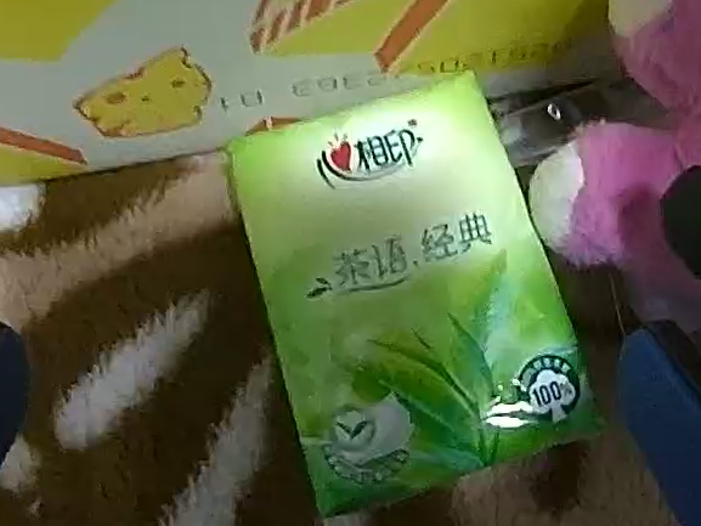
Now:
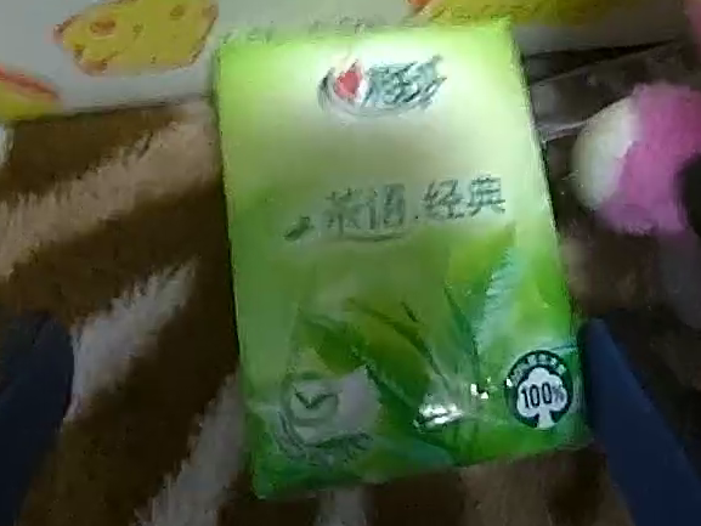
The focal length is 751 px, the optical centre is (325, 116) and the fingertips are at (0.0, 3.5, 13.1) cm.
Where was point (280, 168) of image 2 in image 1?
[296, 236]
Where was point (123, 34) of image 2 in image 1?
[133, 104]
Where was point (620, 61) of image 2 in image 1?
[575, 93]
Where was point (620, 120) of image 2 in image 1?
[569, 163]
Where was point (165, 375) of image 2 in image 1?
[185, 391]
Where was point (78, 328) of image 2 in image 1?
[107, 354]
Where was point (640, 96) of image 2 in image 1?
[585, 136]
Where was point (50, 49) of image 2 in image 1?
[72, 120]
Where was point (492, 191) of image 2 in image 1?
[479, 226]
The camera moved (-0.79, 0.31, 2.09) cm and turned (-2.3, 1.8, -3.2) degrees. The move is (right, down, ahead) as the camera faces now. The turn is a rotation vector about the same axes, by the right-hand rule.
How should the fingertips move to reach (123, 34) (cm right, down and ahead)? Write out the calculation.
Match in image 1: (133, 104)
Lens distortion: small
Corrected for the turn = (133, 104) rotated by (2.3, -1.8, 3.2) degrees = (109, 62)
Disparity in y = 62 − 34 = 28 px
Pixels from centre = 62 − 116 = -54 px
Depth = (focal length × move down − pixels from centre × move ahead) / disparity = (751 × 0.31 − (-54) × 2.09) / 28 = (232.81 − (-112.86)) / 28 = 345.67 / 28 = 12.3 cm
Right of the camera = (x − centre x) × depth / focal length = (123 − 325) × 12.3 / 751 = -3.3 cm
Down from the camera = (y − centre y) × depth / focal length = (34 − 116) × 12.3 / 751 = -1.3 cm
From the fingertips = (right, down, depth) − fingertips = (-3.3, -1.3, 12.3) − (0.0, 3.5, 13.1) = (-3.3, -4.8, -0.8) cm
If I closed now, would that point be between the fingertips? no
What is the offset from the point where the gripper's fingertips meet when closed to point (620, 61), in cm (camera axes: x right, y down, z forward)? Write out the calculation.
Match in image 1: (575, 93)
Lens distortion: too large to triangulate
Estimated depth ≈ 15.6 cm
Right of the camera ≈ 6.5 cm
Down from the camera ≈ -1.2 cm
From the fingertips = (right, down, depth) − fingertips = (6.5, -1.2, 15.6) − (0.0, 3.5, 13.1) = (6.5, -4.7, 2.5) cm
If I closed now, would that point be between the fingertips? no
